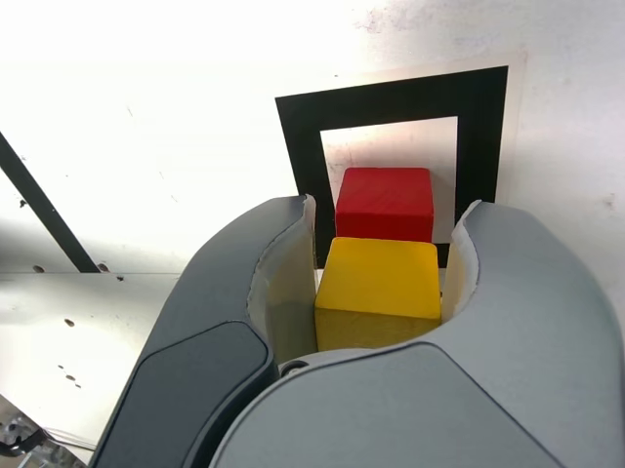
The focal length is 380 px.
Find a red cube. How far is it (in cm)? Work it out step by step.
Position in the image: (385, 202)
Edge pixels: (337, 199), (433, 205)
Apparent size = sqrt((433 - 337)^2 + (205 - 199)^2) = 96 px
Actual size: about 4.0 cm
Distance = focal length * actual size / apparent size = 380 * 4.0 / 96 = 15.8 cm
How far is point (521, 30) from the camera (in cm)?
13.9
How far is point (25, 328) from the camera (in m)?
0.365
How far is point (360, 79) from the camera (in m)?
0.161
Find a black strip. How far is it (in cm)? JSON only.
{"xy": [65, 238], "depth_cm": 26.8}
